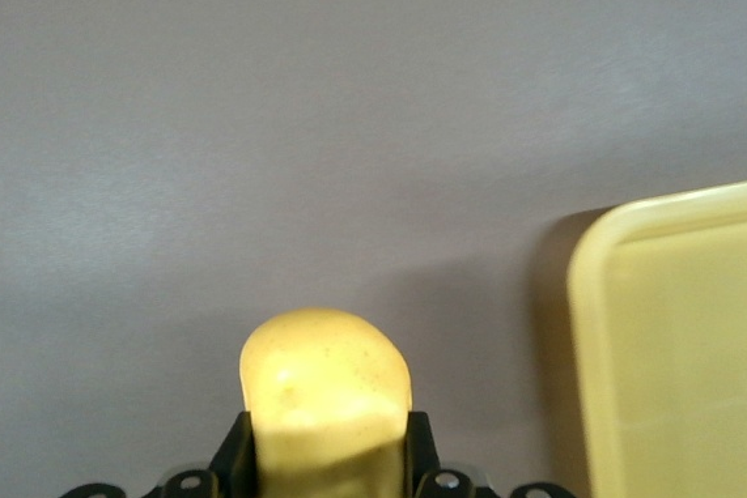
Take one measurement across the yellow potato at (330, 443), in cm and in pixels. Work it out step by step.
Physical size ≈ 4.3 cm
Edges: (254, 443), (406, 443)
Size in the image = 406 - 254 = 152 px
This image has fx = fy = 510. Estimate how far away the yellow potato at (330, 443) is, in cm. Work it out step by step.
Distance from the camera = focal length · physical size / size in the image = 510 · 4.3 / 152 = 14.4 cm
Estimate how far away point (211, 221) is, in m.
0.259
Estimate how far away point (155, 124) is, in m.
0.253
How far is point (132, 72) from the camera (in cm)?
24.9
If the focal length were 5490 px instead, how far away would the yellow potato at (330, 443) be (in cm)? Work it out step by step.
Distance from the camera = focal length · physical size / size in the image = 5490 · 4.3 / 152 = 155.3 cm
